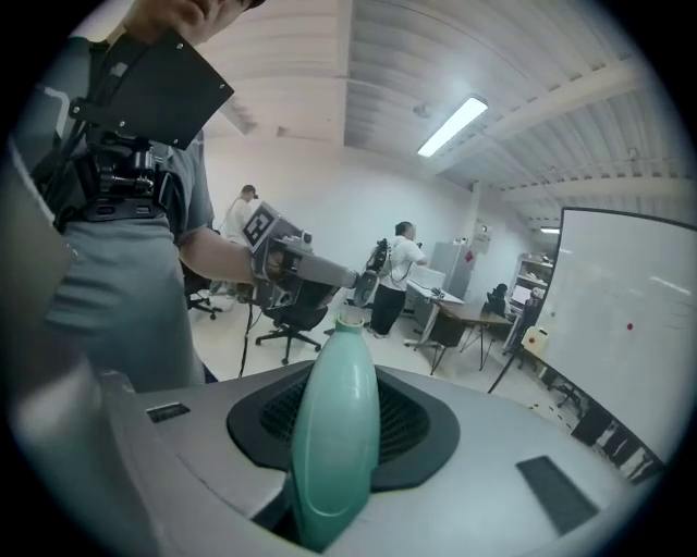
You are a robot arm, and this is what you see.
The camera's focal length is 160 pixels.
Question: I need to know: is pixel <264, 237> over 0.3 feet from the camera?
Answer: Yes.

Question: Looking at this photo, what's the depth of pixel <407, 364> in feet? Round it. Don't use digits.
Answer: Six feet.

Question: How far apart are pixel <380, 155> and pixel <228, 306> in real space, point to point in feet? Round it. Don't use digits.
Answer: Twelve feet.

Question: depth from camera for pixel <340, 187>
[feet] Round it. Don't use digits.
Answer: Nine feet.

Question: Relative to the camera, is pixel <228, 306> nearer than pixel <380, 155>?
Answer: Yes.

Question: From pixel <366, 175>, how far is pixel <264, 237> in feet? Round it. Don't use digits.
Answer: Ten feet.

